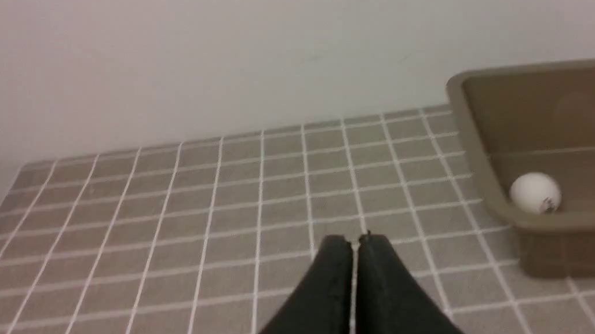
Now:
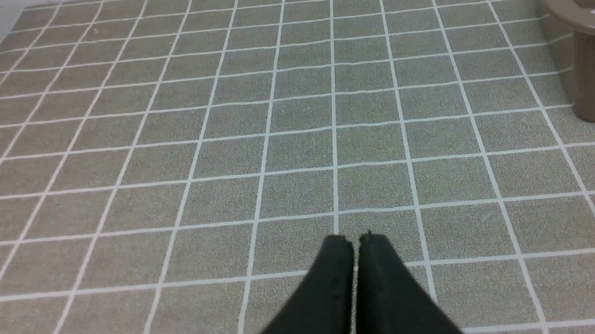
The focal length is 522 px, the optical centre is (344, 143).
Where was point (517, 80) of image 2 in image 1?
[471, 236]
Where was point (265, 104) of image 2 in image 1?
[252, 265]
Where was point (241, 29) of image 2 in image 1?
[226, 186]
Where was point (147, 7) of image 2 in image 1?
[138, 165]
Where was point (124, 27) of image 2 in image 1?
[117, 186]
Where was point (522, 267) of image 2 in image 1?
out of view
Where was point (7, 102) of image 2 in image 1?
[12, 268]
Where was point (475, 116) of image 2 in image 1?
[438, 273]
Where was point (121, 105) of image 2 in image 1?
[119, 270]
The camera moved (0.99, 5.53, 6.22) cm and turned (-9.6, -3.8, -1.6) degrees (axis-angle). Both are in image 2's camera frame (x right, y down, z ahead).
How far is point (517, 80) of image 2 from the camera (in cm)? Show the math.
In image 1: (471, 236)
Lens distortion: small
Corrected for the turn = (471, 236) rotated by (9.6, 3.8, 1.6) degrees = (505, 152)
Parallax in y = 152 - 80 = 72 px
Pixels from centre = 152 - 143 = 9 px
Depth = (focal length × move down - pixels from centre × move ahead) / parallax = (522 × 5.53 - 9 × 6.22) / 72 = (2886.66 - 55.98) / 72 = 2830.68 / 72 = 39.3 cm
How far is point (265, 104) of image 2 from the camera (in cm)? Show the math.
In image 1: (252, 265)
Lens distortion: small
Corrected for the turn = (252, 265) rotated by (9.6, 3.8, 1.6) degrees = (287, 173)
Parallax in y = 173 - 104 = 69 px
Pixels from centre = 173 - 143 = 30 px
Depth = (focal length × move down - pixels from centre × move ahead) / parallax = (522 × 5.53 - 30 × 6.22) / 69 = (2886.66 - 186.6) / 69 = 2700.06 / 69 = 39.1 cm
